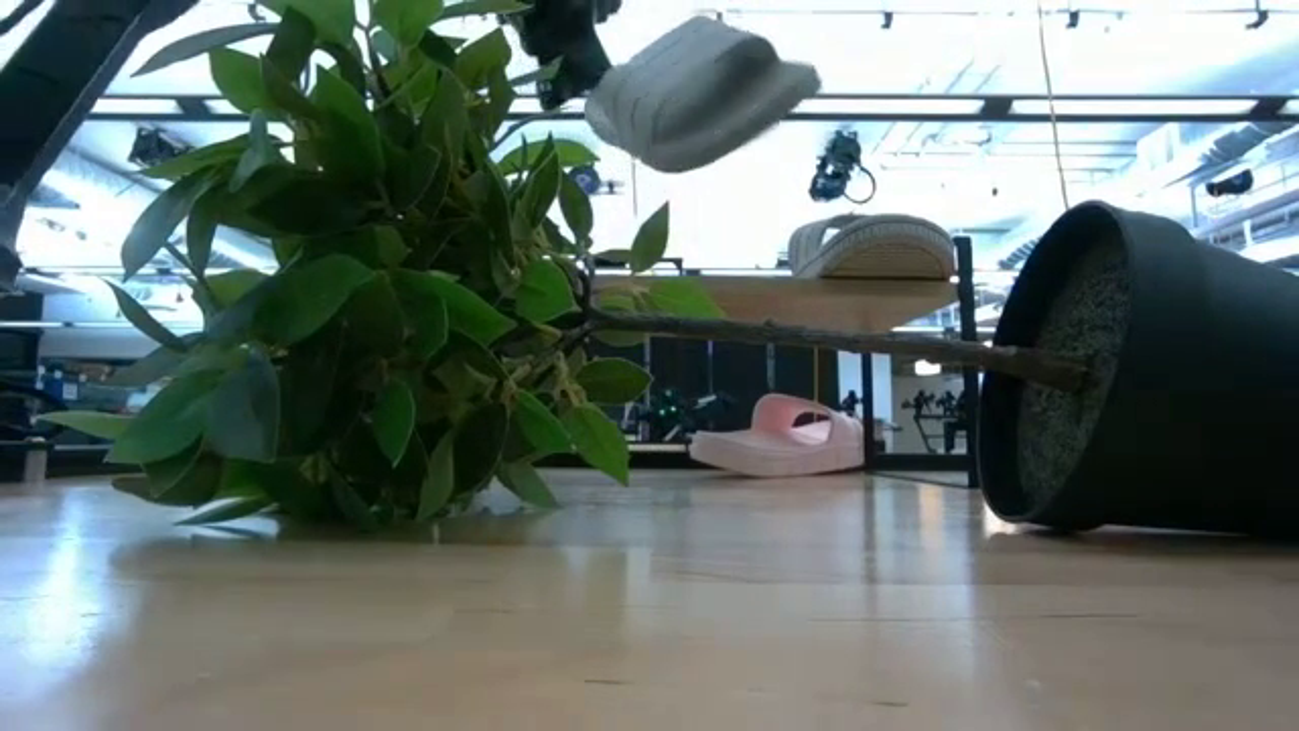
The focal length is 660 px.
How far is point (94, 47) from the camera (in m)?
0.424
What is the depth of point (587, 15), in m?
0.568
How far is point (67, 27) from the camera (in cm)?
41.7
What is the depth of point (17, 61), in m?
0.402
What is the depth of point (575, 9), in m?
0.559
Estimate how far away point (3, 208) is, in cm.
39.7
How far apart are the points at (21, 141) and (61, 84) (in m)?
0.044
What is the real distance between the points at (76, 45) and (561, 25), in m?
0.333
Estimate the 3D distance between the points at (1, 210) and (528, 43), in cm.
39.7
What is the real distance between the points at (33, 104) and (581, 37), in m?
0.379
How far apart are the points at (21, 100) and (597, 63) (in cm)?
38.8
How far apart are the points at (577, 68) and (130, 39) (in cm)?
31.7
